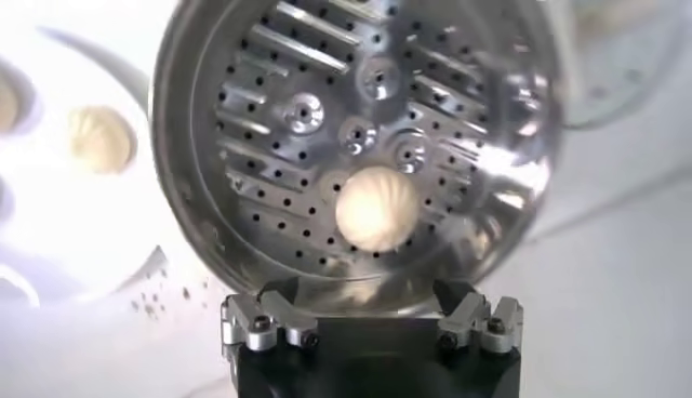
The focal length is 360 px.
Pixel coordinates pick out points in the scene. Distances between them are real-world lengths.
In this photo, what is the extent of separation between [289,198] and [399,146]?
11.2cm

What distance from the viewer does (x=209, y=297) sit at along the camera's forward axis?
19.78 inches

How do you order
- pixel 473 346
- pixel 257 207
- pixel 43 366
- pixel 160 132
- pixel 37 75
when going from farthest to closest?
pixel 43 366 → pixel 37 75 → pixel 257 207 → pixel 160 132 → pixel 473 346

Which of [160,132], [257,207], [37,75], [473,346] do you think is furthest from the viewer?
[37,75]

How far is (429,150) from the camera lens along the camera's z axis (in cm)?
33.3

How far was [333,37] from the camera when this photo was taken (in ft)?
0.961

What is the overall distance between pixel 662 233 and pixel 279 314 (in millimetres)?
721

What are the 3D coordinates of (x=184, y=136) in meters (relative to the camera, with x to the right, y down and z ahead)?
(-0.132, -0.051, 0.282)

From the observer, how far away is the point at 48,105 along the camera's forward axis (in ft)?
1.302

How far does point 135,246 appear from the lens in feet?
1.465

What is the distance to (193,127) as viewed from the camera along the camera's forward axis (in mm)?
290

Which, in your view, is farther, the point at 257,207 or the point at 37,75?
the point at 37,75

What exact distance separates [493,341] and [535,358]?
0.604 metres

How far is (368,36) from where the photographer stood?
297 mm

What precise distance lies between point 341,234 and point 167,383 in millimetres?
409

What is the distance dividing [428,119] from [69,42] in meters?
0.399

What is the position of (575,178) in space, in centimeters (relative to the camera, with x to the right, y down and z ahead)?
(34.9, -3.3, 54.4)

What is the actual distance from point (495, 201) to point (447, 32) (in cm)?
15.4

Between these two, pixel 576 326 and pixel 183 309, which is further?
pixel 576 326

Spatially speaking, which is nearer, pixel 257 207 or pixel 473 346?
pixel 473 346

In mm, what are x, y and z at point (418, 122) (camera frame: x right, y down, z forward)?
(63, -71, 324)

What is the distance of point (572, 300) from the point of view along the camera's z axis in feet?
2.011

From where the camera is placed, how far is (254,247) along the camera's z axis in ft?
1.102
